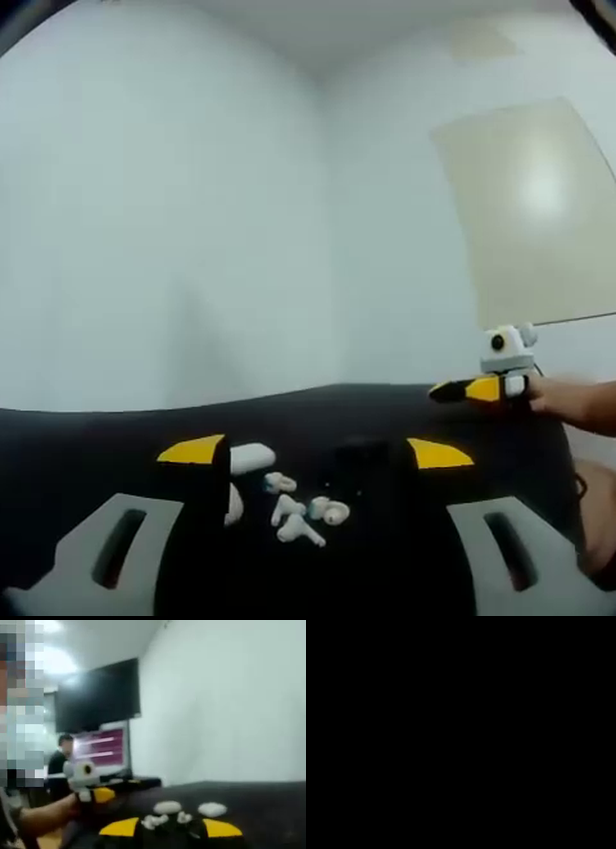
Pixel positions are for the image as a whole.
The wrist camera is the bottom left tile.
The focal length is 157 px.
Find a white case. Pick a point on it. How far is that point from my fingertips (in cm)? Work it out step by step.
Where the fingertips would meet: pixel (184, 812), depth ≈ 12.8 cm
White case: pixel (168, 806), depth ≈ 34.6 cm
Forward = object depth - fingertip depth = 34.6 - 12.8 = 21.8 cm
Right of the fingertips ≈ -1.7 cm
Down from the fingertips ≈ 7.9 cm
Distance = sqrt(forward^2 + right^2 + down^2) = sqrt(21.8^2 + (-1.7)^2 + 7.9^2) = 23.2 cm
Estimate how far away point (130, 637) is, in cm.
160.5
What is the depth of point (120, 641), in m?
1.619
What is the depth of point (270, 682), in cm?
51.9
